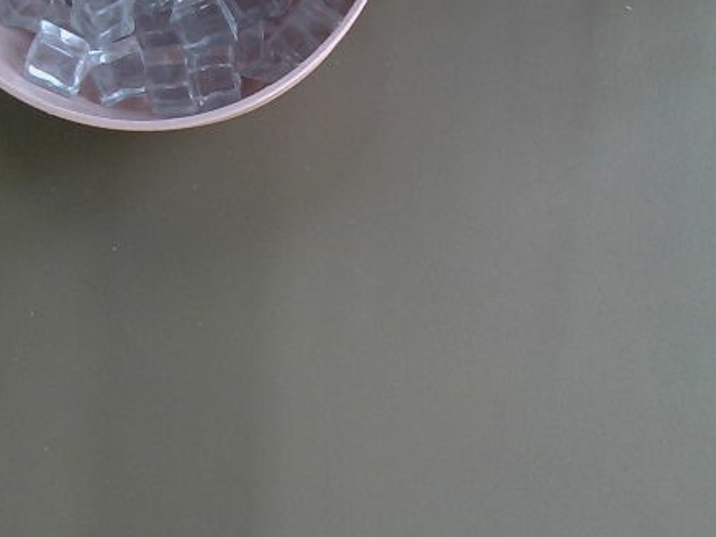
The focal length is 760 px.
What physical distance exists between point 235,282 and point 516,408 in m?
0.157

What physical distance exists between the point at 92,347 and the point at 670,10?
341 millimetres

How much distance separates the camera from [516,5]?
384 millimetres

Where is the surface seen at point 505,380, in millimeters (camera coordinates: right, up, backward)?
(75, -57, -386)

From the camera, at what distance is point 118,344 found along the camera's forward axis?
1.270 ft

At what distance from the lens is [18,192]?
38.7cm

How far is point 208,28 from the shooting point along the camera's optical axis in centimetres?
32.9

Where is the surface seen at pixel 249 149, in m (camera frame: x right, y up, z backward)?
(-0.055, 0.061, -0.386)

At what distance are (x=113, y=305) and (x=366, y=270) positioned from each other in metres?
0.131

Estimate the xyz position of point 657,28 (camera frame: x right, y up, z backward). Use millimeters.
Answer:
(151, 121, -384)

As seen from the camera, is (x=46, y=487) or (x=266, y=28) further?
(x=46, y=487)

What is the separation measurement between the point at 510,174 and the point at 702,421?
0.158 m

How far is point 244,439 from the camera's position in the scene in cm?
38.7

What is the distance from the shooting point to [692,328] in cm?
38.5

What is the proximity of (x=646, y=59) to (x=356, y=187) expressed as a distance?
0.160 metres

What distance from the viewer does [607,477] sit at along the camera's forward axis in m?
0.386

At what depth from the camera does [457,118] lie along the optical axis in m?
0.385

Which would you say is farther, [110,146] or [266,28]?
[110,146]

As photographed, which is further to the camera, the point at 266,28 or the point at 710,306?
the point at 710,306

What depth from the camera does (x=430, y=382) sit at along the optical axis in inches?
15.21

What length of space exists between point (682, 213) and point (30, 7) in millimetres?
324
